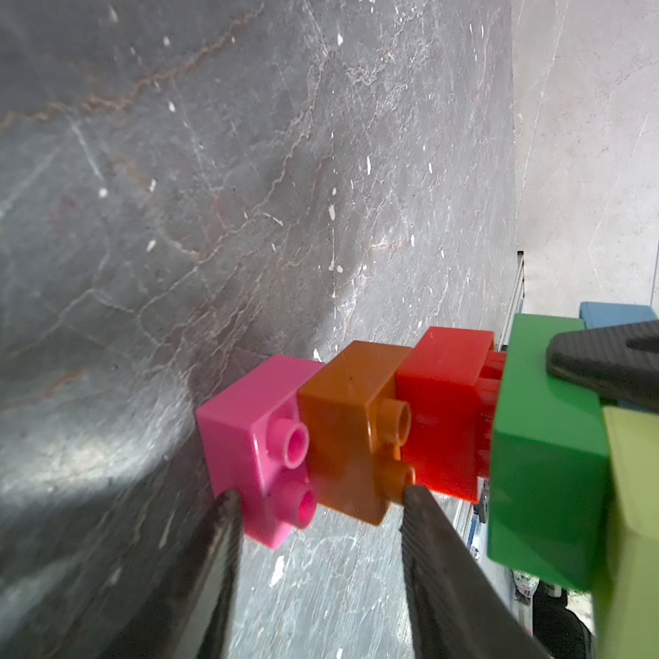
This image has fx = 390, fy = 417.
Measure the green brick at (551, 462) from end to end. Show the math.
Actual size ≈ 5.8 cm
Edge pixels: (546, 580), (558, 317)
Size in pixels = √((558 - 546)² + (580 - 317)²) = 263 px
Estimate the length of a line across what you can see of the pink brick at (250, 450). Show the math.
Actual size ≈ 2.3 cm
Edge pixels: (203, 448), (305, 453)
Size in pixels = √((305 - 203)² + (453 - 448)²) = 102 px
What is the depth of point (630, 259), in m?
0.599
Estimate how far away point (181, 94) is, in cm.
8.0
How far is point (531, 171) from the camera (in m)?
0.595
